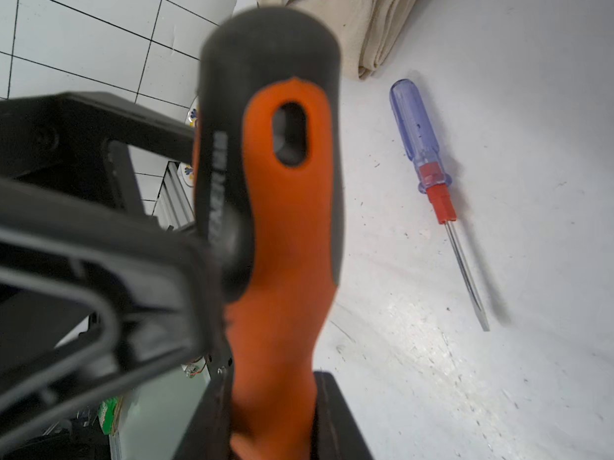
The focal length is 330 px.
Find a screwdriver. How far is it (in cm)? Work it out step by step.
Location: (422, 148)
Endpoints: (397, 81), (489, 330)
Size in the image = sqrt((489 - 397)^2 + (330 - 81)^2) = 265 px
Real size ≈ 16.9 cm
Depth = focal length * real size / size in the image = 330 * 16.9 / 265 = 21.0 cm
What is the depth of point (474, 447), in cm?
19.4
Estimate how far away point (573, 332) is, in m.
0.167
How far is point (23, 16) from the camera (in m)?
0.478
